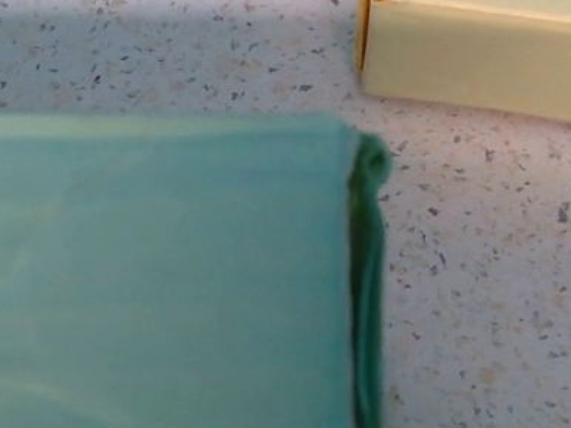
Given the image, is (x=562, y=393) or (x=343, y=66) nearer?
(x=562, y=393)

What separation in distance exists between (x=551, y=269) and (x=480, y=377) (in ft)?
0.113

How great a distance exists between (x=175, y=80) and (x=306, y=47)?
0.135ft

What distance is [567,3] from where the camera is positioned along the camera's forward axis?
0.125m

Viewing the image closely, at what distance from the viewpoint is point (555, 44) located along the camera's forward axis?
0.130 meters

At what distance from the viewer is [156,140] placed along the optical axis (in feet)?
0.568

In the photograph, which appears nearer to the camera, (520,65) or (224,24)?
(520,65)

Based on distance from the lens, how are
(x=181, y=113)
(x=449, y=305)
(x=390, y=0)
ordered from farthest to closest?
(x=181, y=113), (x=449, y=305), (x=390, y=0)

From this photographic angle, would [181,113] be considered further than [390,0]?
Yes

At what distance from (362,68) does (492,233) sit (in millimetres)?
58

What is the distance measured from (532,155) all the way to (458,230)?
3.1 centimetres

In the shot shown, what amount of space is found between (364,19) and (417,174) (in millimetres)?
45

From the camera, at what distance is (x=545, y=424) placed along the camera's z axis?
0.455ft

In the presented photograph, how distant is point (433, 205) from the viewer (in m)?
0.158

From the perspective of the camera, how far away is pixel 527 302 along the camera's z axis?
5.83 inches

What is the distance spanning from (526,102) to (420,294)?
0.059m

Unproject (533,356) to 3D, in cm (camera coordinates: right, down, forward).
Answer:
(6.3, 3.6, 14.4)

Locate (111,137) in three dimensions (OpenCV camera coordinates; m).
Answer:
(-0.052, -0.023, 0.174)

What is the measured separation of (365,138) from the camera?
166mm

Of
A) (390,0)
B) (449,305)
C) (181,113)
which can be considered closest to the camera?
(390,0)

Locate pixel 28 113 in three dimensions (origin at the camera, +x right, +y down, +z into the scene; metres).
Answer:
(-0.078, -0.030, 0.177)

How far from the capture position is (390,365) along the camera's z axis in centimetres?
14.6

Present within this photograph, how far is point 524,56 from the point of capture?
13.6 centimetres
